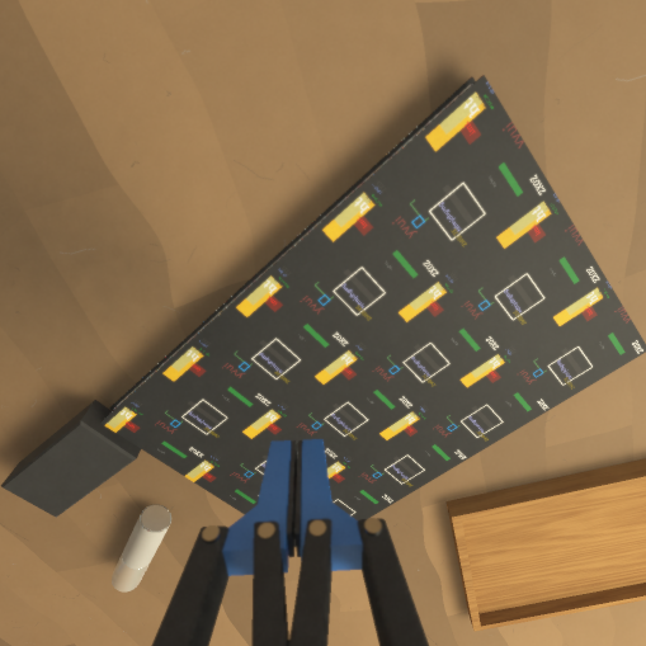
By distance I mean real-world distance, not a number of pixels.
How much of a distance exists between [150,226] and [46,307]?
0.214 ft

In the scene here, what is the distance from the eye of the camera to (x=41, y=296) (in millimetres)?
185

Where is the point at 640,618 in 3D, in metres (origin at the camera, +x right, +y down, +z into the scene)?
(0.260, 0.242, 0.338)

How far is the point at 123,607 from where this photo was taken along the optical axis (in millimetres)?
302

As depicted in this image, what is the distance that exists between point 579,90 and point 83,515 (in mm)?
334

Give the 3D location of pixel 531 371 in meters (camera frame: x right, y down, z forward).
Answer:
(0.101, 0.023, 0.200)

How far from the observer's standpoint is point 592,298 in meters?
0.183

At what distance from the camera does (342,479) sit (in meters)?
0.231

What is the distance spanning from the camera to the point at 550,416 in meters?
0.230

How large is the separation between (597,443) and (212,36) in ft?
0.918

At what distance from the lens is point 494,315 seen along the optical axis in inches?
7.27

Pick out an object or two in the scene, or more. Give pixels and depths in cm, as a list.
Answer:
- tray [570,542]: 28.1 cm
- block [71,462]: 20.9 cm
- battery [141,547]: 24.2 cm
- book [394,325]: 18.5 cm

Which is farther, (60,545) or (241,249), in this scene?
(60,545)

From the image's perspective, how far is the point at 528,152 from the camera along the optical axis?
153mm

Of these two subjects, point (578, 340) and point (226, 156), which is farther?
point (578, 340)

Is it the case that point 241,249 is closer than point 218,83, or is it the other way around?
point 218,83

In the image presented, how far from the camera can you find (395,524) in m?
0.270

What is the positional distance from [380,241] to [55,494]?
0.213m
